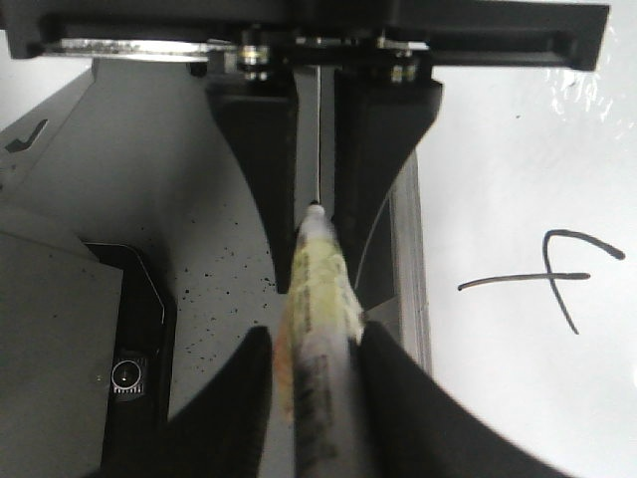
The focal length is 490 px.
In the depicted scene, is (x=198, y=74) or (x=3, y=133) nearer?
(x=3, y=133)

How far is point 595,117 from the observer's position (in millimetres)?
274

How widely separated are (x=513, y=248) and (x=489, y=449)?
23.5 centimetres

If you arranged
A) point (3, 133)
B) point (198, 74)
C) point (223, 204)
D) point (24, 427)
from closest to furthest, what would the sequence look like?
point (3, 133) < point (24, 427) < point (223, 204) < point (198, 74)

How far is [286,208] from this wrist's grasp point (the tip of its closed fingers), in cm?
4.6

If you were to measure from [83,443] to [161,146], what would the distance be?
2.328ft

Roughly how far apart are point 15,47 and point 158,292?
35.39 inches

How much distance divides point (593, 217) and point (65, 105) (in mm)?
430

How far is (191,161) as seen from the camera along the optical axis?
1.204 m

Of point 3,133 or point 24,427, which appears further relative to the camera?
point 24,427

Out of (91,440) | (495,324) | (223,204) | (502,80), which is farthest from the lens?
(223,204)

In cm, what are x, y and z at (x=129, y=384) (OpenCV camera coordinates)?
(-32.4, 26.3, 82.8)

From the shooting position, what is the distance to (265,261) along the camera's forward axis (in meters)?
1.156

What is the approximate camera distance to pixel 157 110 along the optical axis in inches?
48.49

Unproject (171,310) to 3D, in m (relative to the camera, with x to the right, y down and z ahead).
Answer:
(-0.317, 0.171, 1.027)

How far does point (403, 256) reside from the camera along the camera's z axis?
323 millimetres

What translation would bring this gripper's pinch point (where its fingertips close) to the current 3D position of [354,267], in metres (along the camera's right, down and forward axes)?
(0.010, -0.019, 0.039)

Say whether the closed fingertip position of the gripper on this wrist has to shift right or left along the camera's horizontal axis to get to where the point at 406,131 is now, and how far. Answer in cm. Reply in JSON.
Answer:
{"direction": "right", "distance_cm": 2.2}

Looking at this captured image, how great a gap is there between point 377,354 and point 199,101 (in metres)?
1.259

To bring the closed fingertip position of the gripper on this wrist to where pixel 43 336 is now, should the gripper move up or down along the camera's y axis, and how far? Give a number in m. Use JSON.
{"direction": "down", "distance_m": 0.102}

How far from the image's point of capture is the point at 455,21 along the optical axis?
0.385 feet

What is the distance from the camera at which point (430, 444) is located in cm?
6.8

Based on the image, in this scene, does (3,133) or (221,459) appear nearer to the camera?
(221,459)

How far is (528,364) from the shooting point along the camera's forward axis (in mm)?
263

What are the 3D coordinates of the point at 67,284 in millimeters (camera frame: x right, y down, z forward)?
(-351, 76, 677)

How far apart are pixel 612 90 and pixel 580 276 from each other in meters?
0.106

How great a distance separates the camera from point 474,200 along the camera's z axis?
306 millimetres
